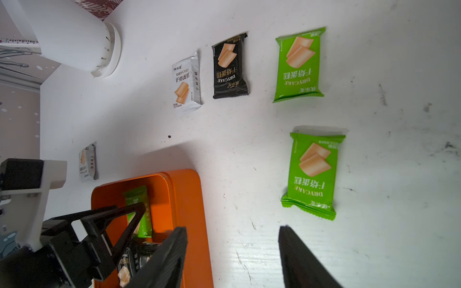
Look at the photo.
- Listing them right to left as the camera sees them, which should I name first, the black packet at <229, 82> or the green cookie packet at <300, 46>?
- the green cookie packet
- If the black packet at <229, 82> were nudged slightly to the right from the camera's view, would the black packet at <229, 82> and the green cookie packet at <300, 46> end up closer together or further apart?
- closer together
